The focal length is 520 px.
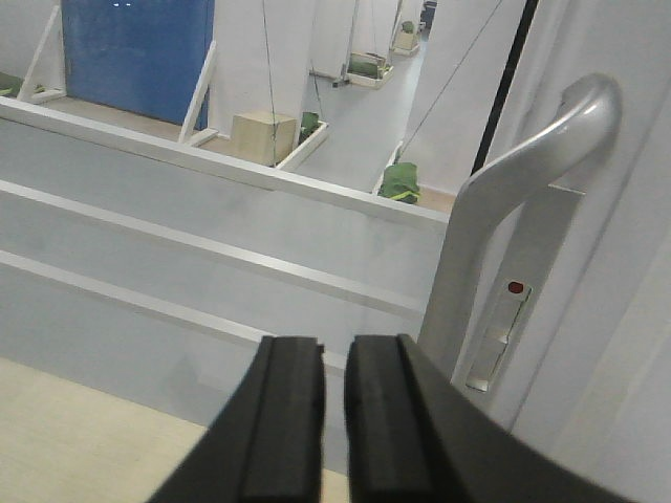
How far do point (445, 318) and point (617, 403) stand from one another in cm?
16.2

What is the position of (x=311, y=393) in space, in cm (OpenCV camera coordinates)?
(-0.4, 2.9, 9.3)

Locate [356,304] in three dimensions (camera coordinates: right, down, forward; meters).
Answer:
(0.017, 0.049, 0.354)

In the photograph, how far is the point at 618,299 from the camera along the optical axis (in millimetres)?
319

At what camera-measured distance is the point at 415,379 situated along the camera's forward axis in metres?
0.096

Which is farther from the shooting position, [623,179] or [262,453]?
[623,179]

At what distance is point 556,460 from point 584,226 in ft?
0.632

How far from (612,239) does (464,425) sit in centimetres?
26.7

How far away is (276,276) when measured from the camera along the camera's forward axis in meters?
0.362

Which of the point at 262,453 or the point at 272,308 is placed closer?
the point at 262,453

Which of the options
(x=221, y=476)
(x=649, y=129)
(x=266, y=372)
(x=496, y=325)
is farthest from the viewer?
(x=496, y=325)

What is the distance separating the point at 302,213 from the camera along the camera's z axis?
1.127ft

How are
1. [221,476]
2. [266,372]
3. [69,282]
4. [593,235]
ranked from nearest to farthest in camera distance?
[221,476]
[266,372]
[593,235]
[69,282]

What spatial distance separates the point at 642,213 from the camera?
11.67 inches

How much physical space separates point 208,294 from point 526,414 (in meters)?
0.243

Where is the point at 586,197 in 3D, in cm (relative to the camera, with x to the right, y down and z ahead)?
(14.1, -2.0, 28.8)

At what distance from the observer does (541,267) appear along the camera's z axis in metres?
0.312

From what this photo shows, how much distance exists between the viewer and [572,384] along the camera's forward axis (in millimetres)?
348

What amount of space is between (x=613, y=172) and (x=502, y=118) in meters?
0.065

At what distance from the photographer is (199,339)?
0.407 metres

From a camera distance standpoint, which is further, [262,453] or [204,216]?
[204,216]

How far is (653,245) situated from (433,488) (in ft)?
0.948

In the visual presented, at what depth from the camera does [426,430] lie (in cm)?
8.4
